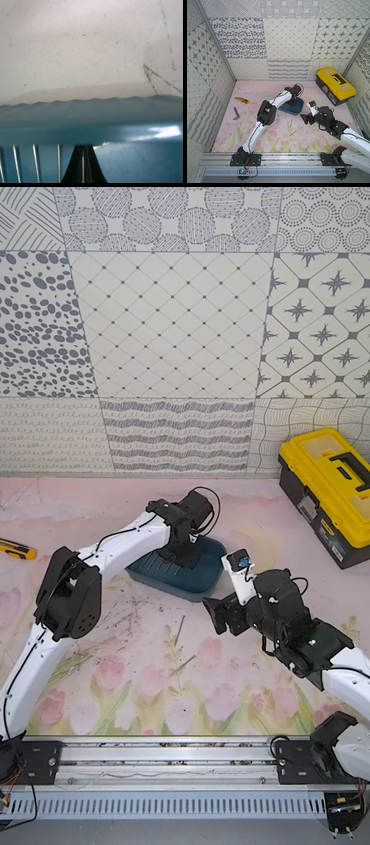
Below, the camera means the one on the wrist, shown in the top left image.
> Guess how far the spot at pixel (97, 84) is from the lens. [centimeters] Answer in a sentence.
The z-distance from the camera to the spot at pixel (97, 84) is 8.9 centimetres.
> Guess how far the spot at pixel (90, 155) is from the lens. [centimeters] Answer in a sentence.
The z-distance from the camera to the spot at pixel (90, 155) is 7.7 centimetres.
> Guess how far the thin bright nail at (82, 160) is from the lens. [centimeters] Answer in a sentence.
The z-distance from the camera to the thin bright nail at (82, 160) is 7.8 centimetres.
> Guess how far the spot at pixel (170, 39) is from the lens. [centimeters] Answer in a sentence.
The z-distance from the camera to the spot at pixel (170, 39) is 8.3 centimetres.
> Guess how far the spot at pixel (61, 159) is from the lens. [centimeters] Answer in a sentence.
The z-distance from the camera to the spot at pixel (61, 159) is 10.3 centimetres.
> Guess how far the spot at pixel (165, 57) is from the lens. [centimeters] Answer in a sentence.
The z-distance from the camera to the spot at pixel (165, 57) is 8.5 centimetres.
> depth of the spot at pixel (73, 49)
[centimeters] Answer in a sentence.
The spot at pixel (73, 49) sits 8.4 centimetres from the camera.
